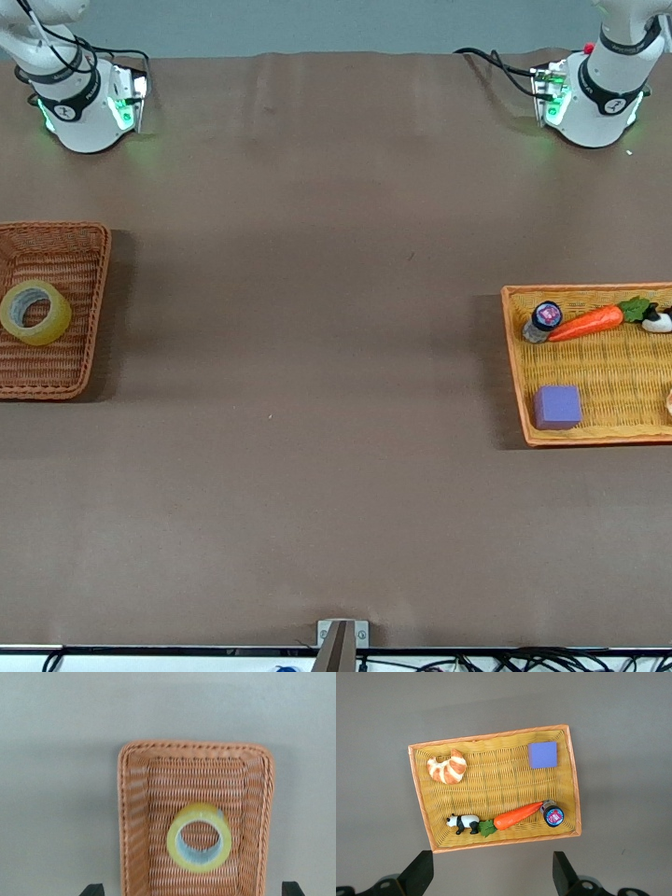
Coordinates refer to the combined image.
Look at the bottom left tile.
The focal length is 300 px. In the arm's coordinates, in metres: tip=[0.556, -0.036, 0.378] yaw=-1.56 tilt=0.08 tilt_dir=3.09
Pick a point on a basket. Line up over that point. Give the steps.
Basket: at (124, 839)
Where the gripper would land: (206, 771)
Offset right in the picture ≈ -0.133 m
Offset up in the picture ≈ -0.102 m
Picture right, in the arm's axes = (cos(yaw), sin(yaw)) = (cos(-1.56), sin(-1.56)) = (0.011, -1.000)
Picture up, in the arm's axes = (-sin(yaw), cos(yaw)) = (1.000, 0.011)
Move = offset right · picture right + offset up · picture up = -0.133 · (0.011, -1.000) + (-0.102) · (1.000, 0.011) = (-0.103, 0.132) m
New position = tip + move = (0.556, -0.036) + (-0.103, 0.132) = (0.453, 0.096) m
Length of the move = √((-0.103)² + 0.132²) = 0.167 m
Lined up before moving (within 0.02 m)? 0.167 ≥ 0.02, so no
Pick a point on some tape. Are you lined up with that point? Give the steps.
Tape: at (200, 864)
Where the gripper would land: (206, 771)
Offset right in the picture ≈ -0.012 m
Offset up in the picture ≈ -0.157 m
Picture right, in the arm's axes = (cos(yaw), sin(yaw)) = (cos(-1.56), sin(-1.56)) = (0.011, -1.000)
Picture up, in the arm's axes = (-sin(yaw), cos(yaw)) = (1.000, 0.011)
Move = offset right · picture right + offset up · picture up = -0.012 · (0.011, -1.000) + (-0.157) · (1.000, 0.011) = (-0.157, 0.010) m
New position = tip + move = (0.556, -0.036) + (-0.157, 0.010) = (0.399, -0.026) m
Length of the move = √((-0.157)² + 0.010²) = 0.157 m
Lined up (within 0.02 m)? 0.157 ≥ 0.02, so no
